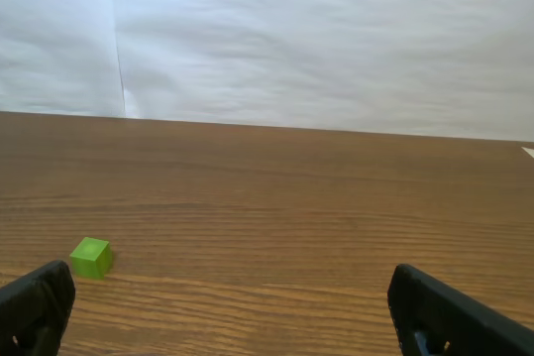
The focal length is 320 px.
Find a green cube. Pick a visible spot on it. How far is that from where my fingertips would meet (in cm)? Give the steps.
Where the fingertips would meet: pixel (232, 276), depth ≈ 9.8 cm
Green cube: pixel (90, 258), depth ≈ 29.6 cm
Ahead = object depth − fingertip depth = 29.6 − 9.8 = 19.8 cm
Right of the fingertips ≈ -12.9 cm
Down from the fingertips ≈ 4.2 cm
Total distance = √(ahead² + right² + down²) = √(19.8² + (-12.9)² + 4.2²) = 24.0 cm
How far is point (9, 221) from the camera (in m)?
0.370
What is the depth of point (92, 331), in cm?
26.2
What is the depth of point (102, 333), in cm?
26.1
